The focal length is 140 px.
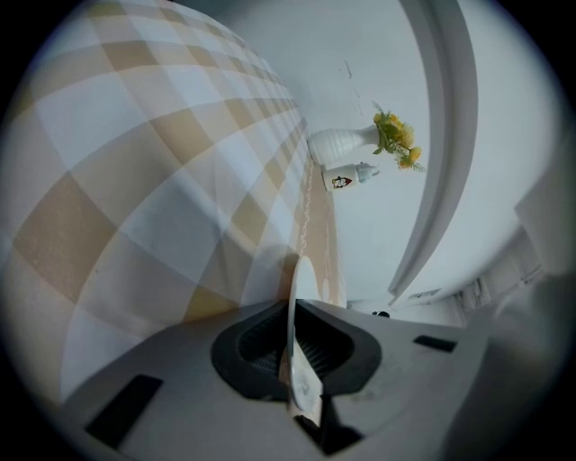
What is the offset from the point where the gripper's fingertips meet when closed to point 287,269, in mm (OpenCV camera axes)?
(-10, -14, 29)

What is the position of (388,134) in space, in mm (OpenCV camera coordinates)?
(254, -249, 261)

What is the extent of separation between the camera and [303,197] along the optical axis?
22.0cm

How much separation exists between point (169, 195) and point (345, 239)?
1043 mm

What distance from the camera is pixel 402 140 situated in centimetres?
25.5

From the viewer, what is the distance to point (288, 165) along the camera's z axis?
0.180m

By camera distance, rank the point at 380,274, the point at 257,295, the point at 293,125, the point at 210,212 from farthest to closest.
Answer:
the point at 380,274, the point at 293,125, the point at 257,295, the point at 210,212

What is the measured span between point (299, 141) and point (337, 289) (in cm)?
42.8

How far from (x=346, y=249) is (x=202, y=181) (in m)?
1.135

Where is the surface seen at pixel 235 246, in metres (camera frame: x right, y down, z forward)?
(-0.033, 0.009, 0.080)

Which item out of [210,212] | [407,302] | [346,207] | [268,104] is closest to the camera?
[210,212]

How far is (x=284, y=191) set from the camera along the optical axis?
156mm

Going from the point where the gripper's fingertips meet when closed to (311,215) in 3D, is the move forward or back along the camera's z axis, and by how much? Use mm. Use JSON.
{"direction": "forward", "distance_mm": 137}

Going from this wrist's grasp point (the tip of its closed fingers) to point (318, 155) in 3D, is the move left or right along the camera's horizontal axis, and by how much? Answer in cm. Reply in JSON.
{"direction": "right", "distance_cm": 7.3}

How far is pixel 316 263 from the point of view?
224mm

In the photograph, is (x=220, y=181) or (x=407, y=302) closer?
(x=220, y=181)

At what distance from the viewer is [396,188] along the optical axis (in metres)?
0.625

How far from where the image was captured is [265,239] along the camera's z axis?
109 millimetres

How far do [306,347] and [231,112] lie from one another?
0.194 meters

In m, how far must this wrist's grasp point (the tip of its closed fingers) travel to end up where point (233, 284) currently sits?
0.059

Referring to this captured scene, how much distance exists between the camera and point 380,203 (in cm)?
71.1

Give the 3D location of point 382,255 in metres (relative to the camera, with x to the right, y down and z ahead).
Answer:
(0.829, 0.212, 1.063)

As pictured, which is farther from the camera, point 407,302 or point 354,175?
point 407,302

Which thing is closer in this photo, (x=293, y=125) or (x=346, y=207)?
(x=293, y=125)

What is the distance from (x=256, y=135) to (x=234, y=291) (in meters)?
0.135

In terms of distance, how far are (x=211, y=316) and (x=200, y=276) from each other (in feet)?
0.114

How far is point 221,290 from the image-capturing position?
0.217ft
